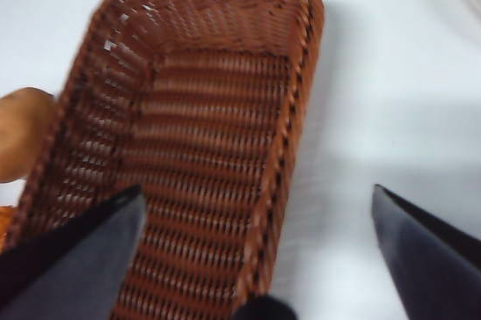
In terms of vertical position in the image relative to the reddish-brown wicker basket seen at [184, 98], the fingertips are further down.
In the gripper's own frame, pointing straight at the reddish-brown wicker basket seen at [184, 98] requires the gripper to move down.
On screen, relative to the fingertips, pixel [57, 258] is lower.
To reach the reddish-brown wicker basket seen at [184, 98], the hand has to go left.
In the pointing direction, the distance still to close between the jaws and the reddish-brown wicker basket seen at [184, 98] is 224 mm.
